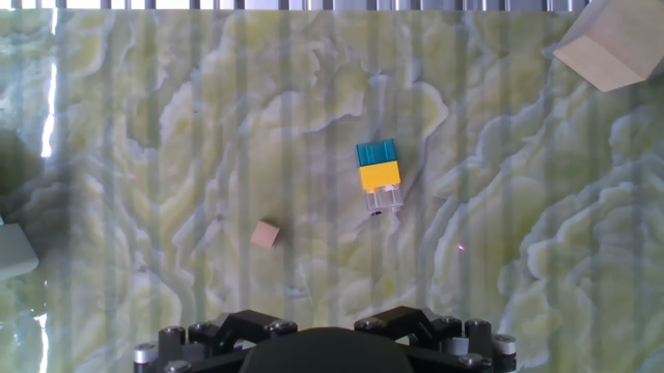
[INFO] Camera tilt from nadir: 1°
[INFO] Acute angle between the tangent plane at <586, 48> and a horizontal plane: 87°
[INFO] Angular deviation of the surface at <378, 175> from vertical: 88°
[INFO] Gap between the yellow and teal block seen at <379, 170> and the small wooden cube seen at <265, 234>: 3.1 inches
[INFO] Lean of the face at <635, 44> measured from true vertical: 88°
